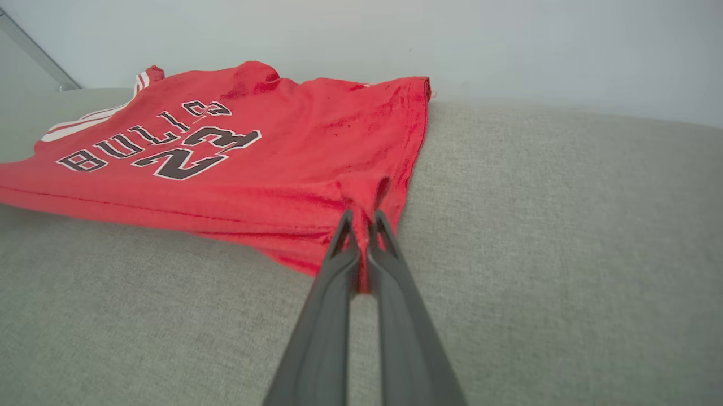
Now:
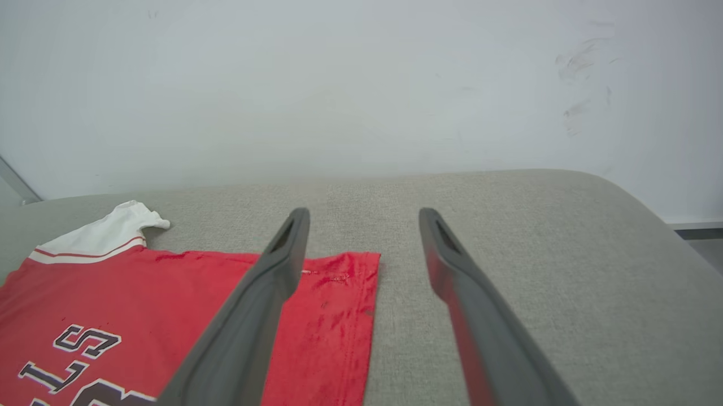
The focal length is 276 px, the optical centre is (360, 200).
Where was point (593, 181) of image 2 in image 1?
out of view
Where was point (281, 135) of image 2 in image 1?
[310, 21]
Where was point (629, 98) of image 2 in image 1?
out of view
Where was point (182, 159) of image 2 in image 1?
[191, 46]
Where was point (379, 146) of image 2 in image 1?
[445, 52]
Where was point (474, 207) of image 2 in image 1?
[593, 182]
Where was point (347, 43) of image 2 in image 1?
out of view
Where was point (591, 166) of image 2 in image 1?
out of view
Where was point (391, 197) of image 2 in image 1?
[459, 141]
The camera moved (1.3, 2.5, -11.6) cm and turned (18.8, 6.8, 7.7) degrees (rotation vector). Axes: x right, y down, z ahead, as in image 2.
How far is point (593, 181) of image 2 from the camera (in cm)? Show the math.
Same point in image 1: out of view, so can't triangulate
Depth by eye ~ 37.6 cm
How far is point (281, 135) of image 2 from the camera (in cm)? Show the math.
Same point in image 1: (310, 21)
Lens distortion: small
Without the rotation = (310, 21) rotated by (-18.8, -6.8, -7.7) degrees = (269, 136)
Parallax in x = 269 - 281 = -12 px
Pixels from centre = 269 - 360 = -91 px
Depth = (focal length * move right - pixels from centre * move ahead) / parallax = (276 * 1.3 - (-91) * (-11.6)) / (-12) = (358.8 - 1055.6) / (-12) = -696.8 / (-12) = 58.1 cm
